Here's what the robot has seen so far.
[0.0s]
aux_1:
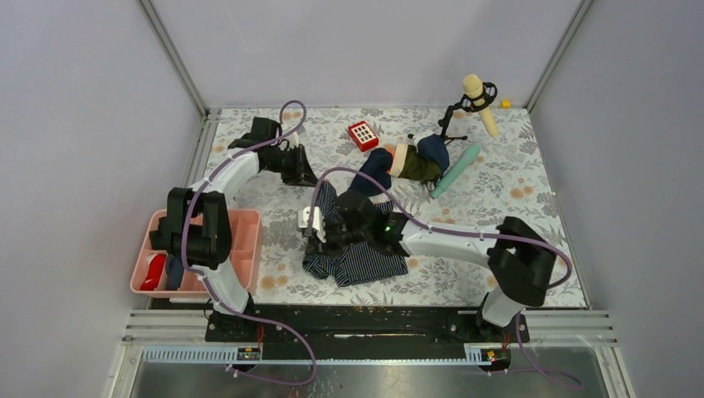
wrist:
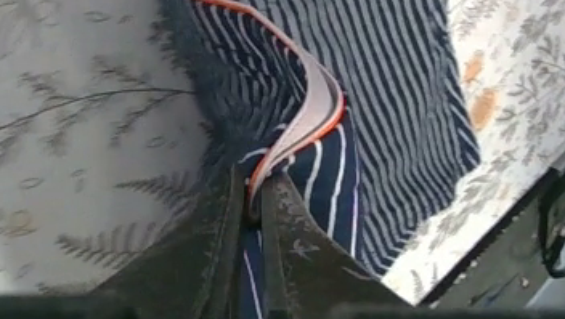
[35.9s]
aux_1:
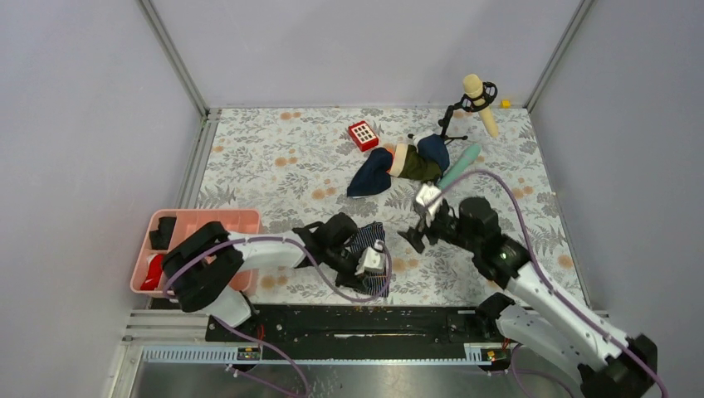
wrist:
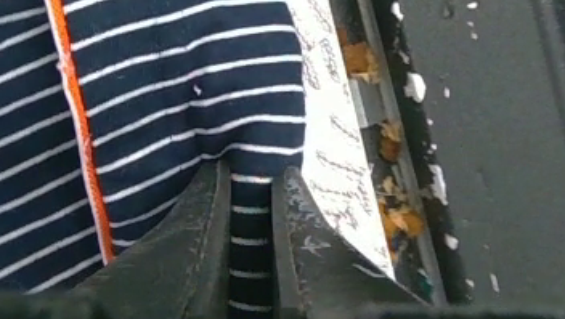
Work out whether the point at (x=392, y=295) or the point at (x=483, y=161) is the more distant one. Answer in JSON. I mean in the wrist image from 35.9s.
{"answer": "point at (x=483, y=161)"}

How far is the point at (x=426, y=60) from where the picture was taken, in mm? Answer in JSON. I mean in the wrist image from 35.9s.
{"answer_mm": 180}

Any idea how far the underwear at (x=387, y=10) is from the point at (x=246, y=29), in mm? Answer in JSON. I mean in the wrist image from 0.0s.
{"answer_mm": 146}

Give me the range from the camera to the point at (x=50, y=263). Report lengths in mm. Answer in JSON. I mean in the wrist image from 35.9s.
{"answer_mm": 157}

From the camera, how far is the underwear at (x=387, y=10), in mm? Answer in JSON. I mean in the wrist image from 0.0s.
{"answer_mm": 337}

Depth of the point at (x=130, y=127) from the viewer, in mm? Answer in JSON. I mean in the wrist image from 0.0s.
{"answer_mm": 261}

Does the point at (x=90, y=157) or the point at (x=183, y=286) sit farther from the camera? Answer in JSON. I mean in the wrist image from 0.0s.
{"answer": "point at (x=90, y=157)"}

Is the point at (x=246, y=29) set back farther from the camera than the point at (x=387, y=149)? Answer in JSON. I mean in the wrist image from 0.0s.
{"answer": false}

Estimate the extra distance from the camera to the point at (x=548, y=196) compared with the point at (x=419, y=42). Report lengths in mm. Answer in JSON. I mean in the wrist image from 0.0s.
{"answer_mm": 213}

